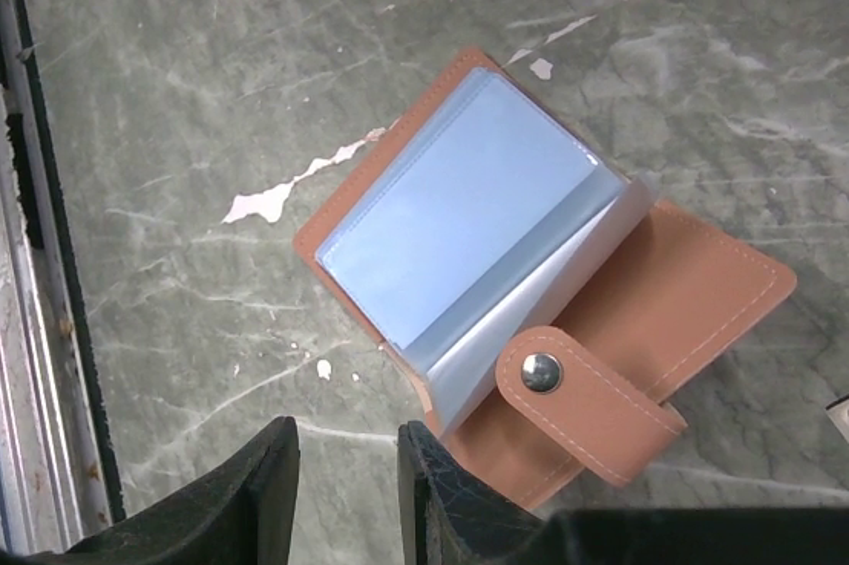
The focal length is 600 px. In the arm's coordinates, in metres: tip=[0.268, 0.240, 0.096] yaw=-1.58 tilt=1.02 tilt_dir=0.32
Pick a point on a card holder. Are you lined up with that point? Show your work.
Card holder: at (684, 288)
Where the gripper would land if it went straight down: (467, 414)
Gap right in the image ~ 0.073 m
Gap up in the image ~ 0.035 m
Image right, in the arm's axes = (cos(yaw), sin(yaw)) = (cos(-1.58), sin(-1.58)) = (-0.009, -1.000)
Image up, in the arm's axes = (-sin(yaw), cos(yaw)) = (1.000, -0.009)
Move = gap right * image right + gap up * image up = 0.073 * (-0.009, -1.000) + 0.035 * (1.000, -0.009) = (0.034, -0.073) m
New position = tip + move = (0.268, 0.240) + (0.034, -0.073) = (0.302, 0.167) m
Length of the move = sqrt(0.034**2 + (-0.073)**2) = 0.081 m
Lined up (within 0.02 m)? 0.081 >= 0.02, so no
